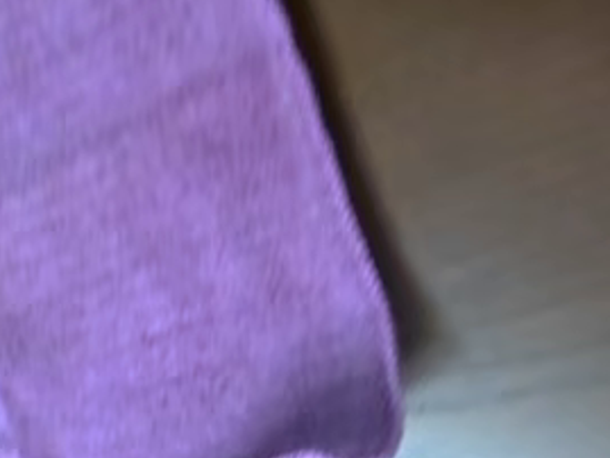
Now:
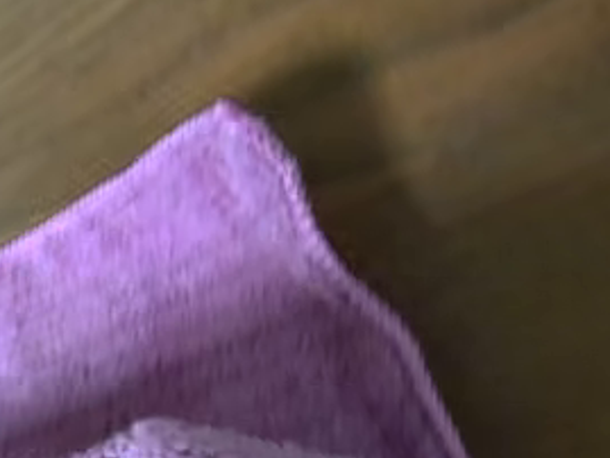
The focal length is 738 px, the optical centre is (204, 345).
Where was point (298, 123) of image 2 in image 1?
out of view
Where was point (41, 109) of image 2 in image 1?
out of view
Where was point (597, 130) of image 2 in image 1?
out of view
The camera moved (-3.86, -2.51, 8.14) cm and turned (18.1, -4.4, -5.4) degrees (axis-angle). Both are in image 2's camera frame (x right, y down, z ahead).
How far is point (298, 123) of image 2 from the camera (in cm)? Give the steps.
Match in image 1: out of view, so can't triangulate
Depth by eye ≈ 16.6 cm
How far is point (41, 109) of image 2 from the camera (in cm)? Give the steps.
Match in image 1: out of view, so can't triangulate
Depth by eye ≈ 21.3 cm
